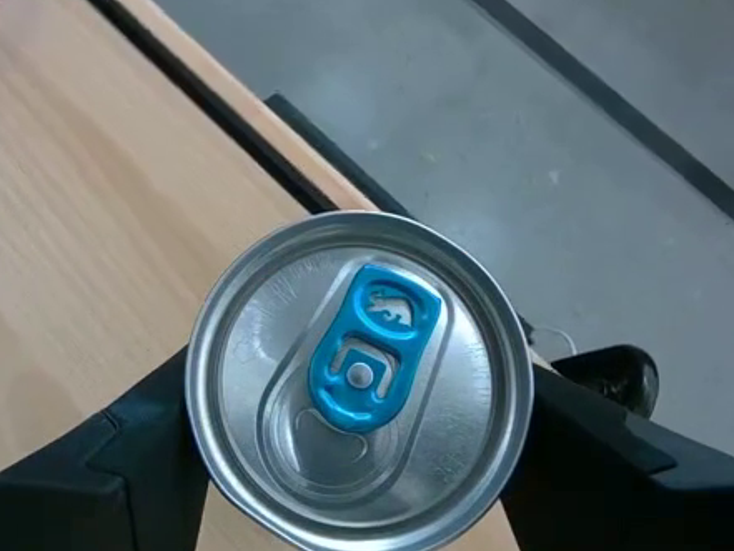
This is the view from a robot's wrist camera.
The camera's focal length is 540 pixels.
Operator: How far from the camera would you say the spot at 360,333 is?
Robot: Depth: 3.1 in.
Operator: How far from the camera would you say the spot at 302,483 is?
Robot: Depth: 2.9 in.
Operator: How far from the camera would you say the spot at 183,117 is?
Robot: Depth: 9.7 in.
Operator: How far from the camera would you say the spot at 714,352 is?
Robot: Depth: 49.2 in.
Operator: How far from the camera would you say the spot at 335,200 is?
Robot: Depth: 10.3 in.
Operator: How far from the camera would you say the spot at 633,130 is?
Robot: Depth: 55.4 in.
